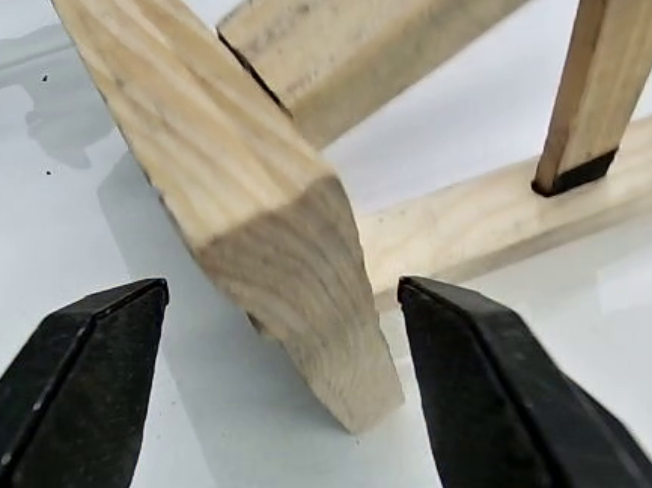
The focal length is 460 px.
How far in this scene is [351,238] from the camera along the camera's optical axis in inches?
3.09

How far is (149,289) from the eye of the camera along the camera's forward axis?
91 millimetres

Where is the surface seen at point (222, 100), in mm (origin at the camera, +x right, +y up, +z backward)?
(-18, 24, -77)

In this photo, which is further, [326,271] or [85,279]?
[85,279]

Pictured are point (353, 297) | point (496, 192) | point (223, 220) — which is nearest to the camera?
point (223, 220)

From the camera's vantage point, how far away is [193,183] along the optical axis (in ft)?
0.229

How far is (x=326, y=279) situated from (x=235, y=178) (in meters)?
0.025

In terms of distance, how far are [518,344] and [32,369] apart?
6.8 centimetres

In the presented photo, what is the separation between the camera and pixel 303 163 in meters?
0.069

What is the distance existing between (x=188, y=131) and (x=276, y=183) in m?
0.020

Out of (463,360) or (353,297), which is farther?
(353,297)

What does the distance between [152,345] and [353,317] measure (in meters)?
0.043

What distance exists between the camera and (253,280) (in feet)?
0.234

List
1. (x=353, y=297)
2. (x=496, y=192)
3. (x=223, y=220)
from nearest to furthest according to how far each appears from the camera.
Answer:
(x=223, y=220), (x=353, y=297), (x=496, y=192)

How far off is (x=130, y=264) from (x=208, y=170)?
17.3 centimetres

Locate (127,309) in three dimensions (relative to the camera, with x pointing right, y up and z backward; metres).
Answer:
(-0.035, -0.012, -0.078)

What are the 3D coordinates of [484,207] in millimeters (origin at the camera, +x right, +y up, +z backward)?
(60, 14, -183)

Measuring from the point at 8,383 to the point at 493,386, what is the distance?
65 mm

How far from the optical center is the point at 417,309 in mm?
89

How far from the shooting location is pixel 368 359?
0.117m

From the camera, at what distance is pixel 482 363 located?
0.213 feet

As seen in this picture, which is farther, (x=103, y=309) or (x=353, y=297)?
(x=353, y=297)

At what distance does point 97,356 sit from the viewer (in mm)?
67
